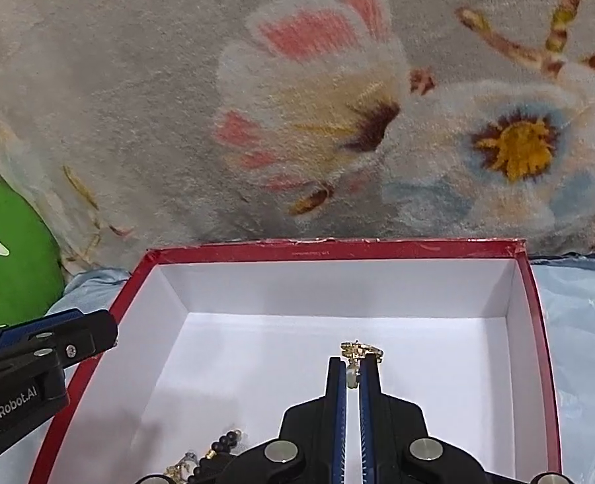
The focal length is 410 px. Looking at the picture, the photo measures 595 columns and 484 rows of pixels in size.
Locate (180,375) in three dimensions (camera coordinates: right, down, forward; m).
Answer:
(-0.114, 0.124, 0.364)

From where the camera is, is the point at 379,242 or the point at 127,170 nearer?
the point at 379,242

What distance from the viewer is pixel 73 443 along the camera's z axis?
10.12 inches

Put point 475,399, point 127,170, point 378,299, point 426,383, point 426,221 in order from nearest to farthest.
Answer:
1. point 475,399
2. point 426,383
3. point 378,299
4. point 426,221
5. point 127,170

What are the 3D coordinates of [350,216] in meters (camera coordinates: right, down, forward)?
(0.052, -0.025, 0.400)

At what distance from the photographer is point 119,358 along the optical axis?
32.6cm

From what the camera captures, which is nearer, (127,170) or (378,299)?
(378,299)

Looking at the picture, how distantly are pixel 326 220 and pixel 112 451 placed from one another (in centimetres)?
29.8

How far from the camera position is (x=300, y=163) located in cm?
36.4

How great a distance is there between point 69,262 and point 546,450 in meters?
0.670

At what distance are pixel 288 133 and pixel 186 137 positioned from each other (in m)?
0.103

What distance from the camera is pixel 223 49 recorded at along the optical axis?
0.970ft

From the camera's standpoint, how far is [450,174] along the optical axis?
13.09 inches

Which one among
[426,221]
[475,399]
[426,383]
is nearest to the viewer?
[475,399]

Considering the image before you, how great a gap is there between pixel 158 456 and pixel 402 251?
26.6 cm

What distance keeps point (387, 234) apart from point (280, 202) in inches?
4.44

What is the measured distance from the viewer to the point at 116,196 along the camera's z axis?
0.456m

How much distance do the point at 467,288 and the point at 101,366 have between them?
1.006ft

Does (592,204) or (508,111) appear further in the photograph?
(592,204)

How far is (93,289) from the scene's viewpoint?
1.807 feet

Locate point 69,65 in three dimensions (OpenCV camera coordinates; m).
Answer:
(-0.234, -0.178, 0.339)

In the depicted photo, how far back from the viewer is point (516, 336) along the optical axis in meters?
0.270

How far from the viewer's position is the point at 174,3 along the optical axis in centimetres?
27.3
